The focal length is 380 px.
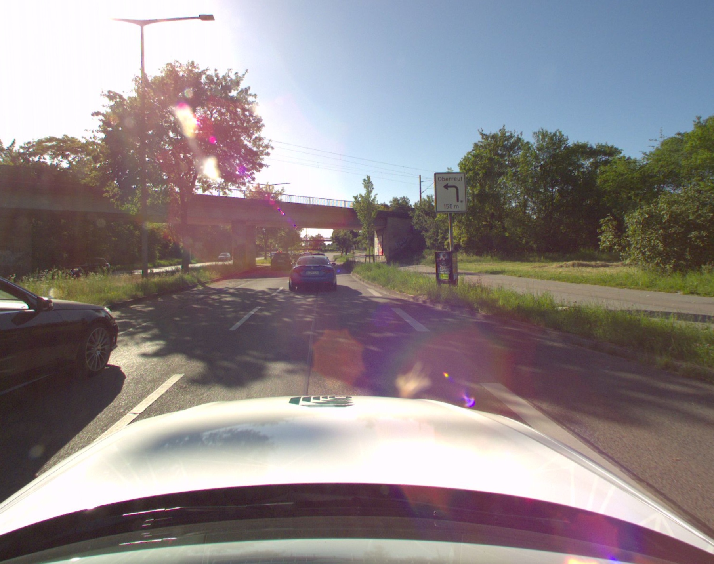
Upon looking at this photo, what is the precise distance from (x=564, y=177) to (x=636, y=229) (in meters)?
25.2

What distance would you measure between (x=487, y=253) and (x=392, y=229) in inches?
564

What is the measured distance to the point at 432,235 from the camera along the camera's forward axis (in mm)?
41056

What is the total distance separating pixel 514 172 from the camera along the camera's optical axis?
134ft

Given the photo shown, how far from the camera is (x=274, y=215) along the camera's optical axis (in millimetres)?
36067

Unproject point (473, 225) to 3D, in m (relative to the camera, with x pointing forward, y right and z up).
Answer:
(35.67, 10.30, 5.04)

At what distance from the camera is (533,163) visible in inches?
1464

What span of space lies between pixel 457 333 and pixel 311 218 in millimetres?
33528

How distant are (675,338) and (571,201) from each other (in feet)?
115

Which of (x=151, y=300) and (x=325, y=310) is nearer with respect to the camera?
(x=325, y=310)

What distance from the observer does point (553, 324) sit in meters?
7.57

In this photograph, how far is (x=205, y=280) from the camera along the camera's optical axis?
18.2 metres

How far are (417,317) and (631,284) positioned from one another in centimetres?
807

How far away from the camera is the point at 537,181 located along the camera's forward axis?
123 ft

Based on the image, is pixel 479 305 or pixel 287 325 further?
pixel 479 305

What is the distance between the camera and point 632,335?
616 centimetres

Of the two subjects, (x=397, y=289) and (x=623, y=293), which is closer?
(x=623, y=293)

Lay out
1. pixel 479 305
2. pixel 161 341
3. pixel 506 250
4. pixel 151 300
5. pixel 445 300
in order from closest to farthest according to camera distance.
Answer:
1. pixel 161 341
2. pixel 479 305
3. pixel 445 300
4. pixel 151 300
5. pixel 506 250

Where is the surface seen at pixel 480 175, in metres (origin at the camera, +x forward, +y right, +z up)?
(35.31, 10.95, 9.54)

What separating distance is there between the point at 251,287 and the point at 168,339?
1015 cm

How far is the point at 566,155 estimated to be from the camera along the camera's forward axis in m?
38.2

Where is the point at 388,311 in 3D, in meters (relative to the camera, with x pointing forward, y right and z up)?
(10.17, 0.76, -0.72)

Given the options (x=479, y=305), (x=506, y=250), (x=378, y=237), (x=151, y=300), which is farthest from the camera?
(x=378, y=237)
